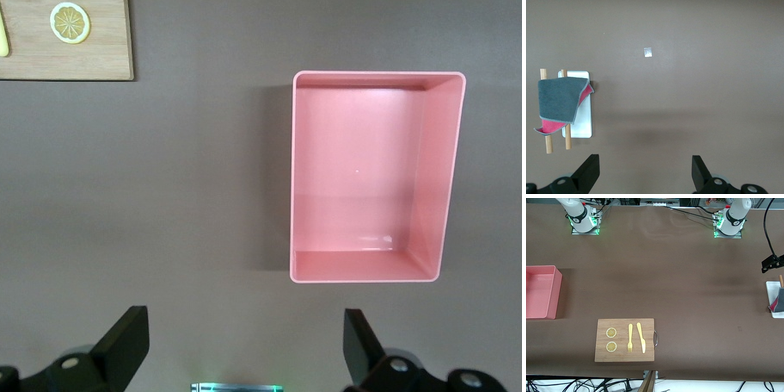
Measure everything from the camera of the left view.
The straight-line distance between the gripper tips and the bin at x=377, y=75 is 42 centimetres.
